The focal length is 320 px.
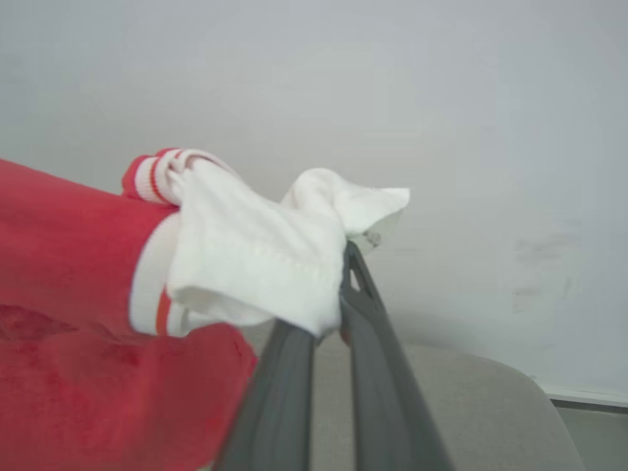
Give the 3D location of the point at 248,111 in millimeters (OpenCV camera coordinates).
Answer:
(-81, -154, 397)

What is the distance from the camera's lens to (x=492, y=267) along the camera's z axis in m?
0.50

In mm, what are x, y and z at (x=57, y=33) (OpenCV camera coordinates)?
(-297, -234, 364)

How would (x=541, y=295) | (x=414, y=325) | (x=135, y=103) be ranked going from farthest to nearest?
(x=414, y=325)
(x=541, y=295)
(x=135, y=103)

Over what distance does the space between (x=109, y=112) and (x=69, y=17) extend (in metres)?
0.11

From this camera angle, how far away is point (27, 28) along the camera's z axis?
364 millimetres

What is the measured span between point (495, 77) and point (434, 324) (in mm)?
438

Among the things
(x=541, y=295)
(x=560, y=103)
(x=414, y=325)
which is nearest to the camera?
(x=560, y=103)

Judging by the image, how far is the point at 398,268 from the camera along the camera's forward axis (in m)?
0.53

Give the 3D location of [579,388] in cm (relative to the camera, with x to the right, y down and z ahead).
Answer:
(58.6, 33.9, 65.7)

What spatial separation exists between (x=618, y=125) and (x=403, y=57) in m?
0.28

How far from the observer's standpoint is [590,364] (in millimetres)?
631

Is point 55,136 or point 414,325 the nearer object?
point 55,136

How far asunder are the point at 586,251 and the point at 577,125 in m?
0.22

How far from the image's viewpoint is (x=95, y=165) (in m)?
0.47

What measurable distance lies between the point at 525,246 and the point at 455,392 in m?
0.25

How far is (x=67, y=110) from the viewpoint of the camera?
0.42 metres

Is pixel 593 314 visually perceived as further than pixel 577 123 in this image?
Yes

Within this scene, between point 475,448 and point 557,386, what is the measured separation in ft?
1.66

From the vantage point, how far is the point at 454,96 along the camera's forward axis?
0.36 m

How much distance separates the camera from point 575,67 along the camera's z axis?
32.2 cm

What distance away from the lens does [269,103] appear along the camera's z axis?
15.30 inches
